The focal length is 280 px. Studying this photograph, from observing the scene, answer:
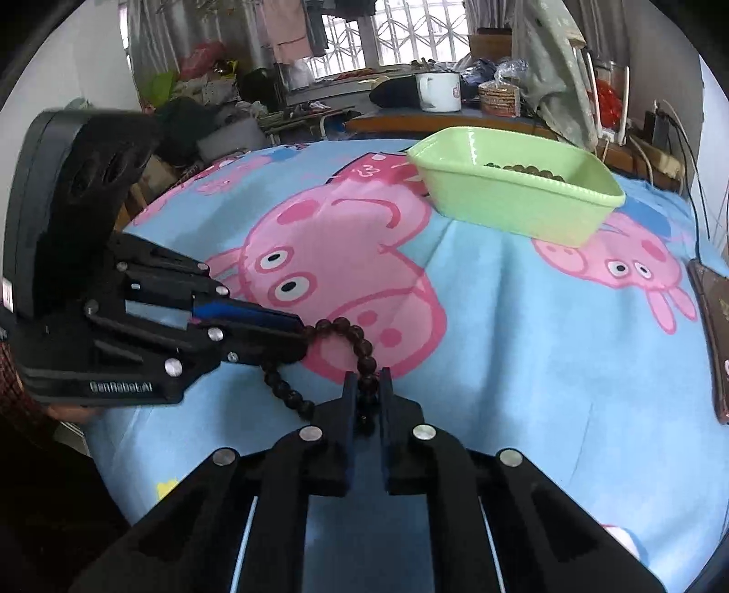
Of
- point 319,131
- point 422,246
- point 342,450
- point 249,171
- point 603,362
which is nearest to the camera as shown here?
point 342,450

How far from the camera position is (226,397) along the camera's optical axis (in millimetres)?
132

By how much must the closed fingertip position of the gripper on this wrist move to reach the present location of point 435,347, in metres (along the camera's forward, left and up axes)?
(0.004, -0.032, 0.019)

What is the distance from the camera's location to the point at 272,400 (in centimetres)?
12.8

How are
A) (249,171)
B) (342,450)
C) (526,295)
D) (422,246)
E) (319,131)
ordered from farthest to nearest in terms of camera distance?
(319,131) > (249,171) > (422,246) > (526,295) > (342,450)

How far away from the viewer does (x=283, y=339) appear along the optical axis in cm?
13.2

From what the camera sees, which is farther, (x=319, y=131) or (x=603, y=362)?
(x=319, y=131)

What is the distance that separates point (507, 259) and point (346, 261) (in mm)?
110

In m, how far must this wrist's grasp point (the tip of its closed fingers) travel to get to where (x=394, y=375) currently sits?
0.01

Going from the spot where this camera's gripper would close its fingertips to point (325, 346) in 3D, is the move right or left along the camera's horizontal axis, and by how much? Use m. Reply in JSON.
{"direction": "left", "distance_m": 0.023}

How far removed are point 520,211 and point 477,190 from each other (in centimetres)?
3.4

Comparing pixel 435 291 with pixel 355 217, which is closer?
pixel 435 291

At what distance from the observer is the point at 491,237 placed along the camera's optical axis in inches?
7.28

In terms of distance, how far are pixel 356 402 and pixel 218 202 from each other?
15.32 inches

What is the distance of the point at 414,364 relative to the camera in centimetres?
12.9

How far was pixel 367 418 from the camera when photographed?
0.11 meters

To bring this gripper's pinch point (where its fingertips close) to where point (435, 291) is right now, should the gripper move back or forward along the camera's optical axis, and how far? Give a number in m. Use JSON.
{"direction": "forward", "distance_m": 0.029}

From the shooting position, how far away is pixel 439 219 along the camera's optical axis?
8.26 inches

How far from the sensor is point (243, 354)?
0.12 m

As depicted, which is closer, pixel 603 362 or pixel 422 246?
pixel 603 362

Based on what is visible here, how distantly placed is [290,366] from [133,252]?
116mm

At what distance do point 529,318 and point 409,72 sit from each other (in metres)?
1.94

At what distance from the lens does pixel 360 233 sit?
213mm

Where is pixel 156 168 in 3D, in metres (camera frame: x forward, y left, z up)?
(1.144, 1.256, 0.849)

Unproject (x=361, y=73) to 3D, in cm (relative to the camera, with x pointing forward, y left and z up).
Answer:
(144.0, 4.0, 166.5)

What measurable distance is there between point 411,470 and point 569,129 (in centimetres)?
50.9

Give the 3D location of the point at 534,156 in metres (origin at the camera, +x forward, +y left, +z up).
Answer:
(0.238, -0.187, 0.173)
